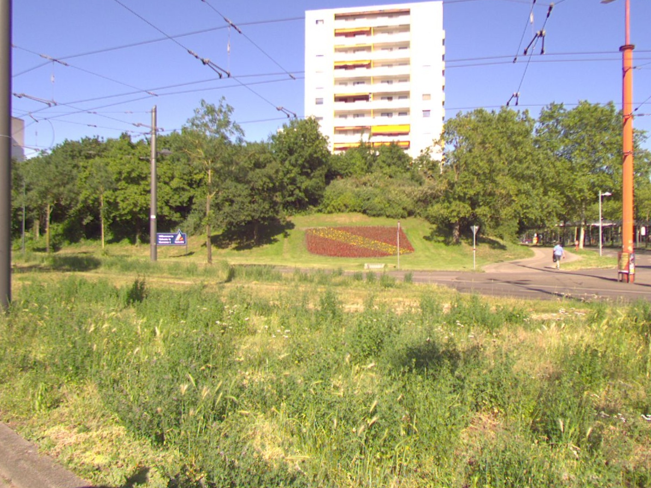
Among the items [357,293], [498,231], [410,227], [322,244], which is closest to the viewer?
[357,293]

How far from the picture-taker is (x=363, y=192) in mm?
53675

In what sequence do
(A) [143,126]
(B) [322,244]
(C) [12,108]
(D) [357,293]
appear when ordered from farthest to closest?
(B) [322,244]
(A) [143,126]
(D) [357,293]
(C) [12,108]

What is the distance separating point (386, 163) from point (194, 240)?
2311 centimetres

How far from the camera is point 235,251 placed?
154ft

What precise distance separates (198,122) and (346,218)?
2856 centimetres

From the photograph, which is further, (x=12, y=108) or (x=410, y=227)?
(x=410, y=227)

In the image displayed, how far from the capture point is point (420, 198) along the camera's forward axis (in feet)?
175

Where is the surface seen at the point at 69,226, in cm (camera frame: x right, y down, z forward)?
(-3423, -225, 7340)

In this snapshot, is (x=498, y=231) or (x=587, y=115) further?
(x=587, y=115)

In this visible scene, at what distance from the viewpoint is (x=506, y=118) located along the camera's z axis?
72417 millimetres

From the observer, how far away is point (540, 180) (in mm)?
69531

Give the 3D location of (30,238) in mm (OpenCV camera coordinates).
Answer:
(-39326, -718, 73645)

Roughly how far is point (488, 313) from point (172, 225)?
5059 centimetres

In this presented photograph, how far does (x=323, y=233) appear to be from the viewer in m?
49.8

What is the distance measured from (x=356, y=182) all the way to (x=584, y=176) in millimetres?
36551

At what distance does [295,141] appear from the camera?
5214cm

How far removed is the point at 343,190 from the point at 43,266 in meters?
32.3

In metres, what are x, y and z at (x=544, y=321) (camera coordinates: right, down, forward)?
(3.83, 1.32, 9.49)

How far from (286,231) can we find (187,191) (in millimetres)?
12100

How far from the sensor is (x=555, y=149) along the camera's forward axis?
229 feet

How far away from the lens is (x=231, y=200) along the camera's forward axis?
43.4 m

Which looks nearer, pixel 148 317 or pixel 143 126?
pixel 148 317
